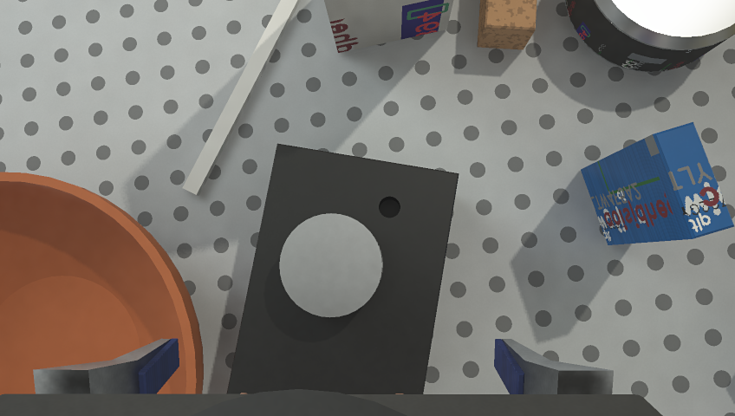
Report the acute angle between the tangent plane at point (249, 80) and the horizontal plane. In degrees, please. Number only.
1
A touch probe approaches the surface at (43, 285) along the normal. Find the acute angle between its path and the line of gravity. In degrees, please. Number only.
0
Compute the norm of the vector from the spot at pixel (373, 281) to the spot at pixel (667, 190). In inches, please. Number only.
4.5
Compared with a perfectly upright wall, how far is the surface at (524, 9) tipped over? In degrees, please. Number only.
90
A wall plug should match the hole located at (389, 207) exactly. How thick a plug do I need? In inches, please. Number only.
0.4
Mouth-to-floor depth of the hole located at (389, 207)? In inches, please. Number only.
0.4
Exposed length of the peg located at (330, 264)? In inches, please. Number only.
0.7
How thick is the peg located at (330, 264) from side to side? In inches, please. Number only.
1.5
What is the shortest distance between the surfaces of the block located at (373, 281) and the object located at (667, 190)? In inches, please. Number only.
2.7
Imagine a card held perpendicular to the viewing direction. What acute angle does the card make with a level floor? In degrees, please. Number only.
7
